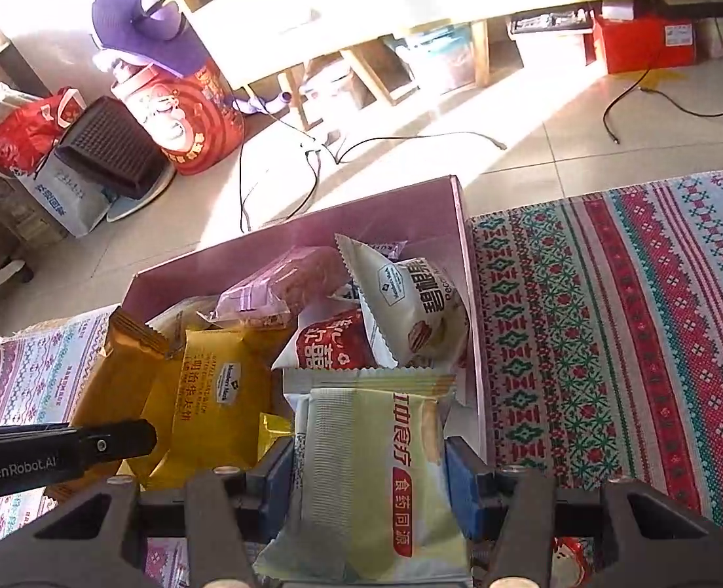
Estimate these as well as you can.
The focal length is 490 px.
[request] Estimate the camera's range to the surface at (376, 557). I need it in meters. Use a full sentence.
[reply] The depth of the surface at (376, 557) is 0.113 meters.
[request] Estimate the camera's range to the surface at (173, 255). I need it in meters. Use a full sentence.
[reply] The depth of the surface at (173, 255) is 1.091 meters.
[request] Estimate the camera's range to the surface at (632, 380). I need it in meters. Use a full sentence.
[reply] The depth of the surface at (632, 380) is 0.205 meters.
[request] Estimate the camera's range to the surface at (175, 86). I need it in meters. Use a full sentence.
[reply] The depth of the surface at (175, 86) is 1.115 meters.
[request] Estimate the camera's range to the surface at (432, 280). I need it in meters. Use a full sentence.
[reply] The depth of the surface at (432, 280) is 0.216 meters.
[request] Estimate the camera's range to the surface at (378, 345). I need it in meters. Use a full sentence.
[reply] The depth of the surface at (378, 345) is 0.202 meters.
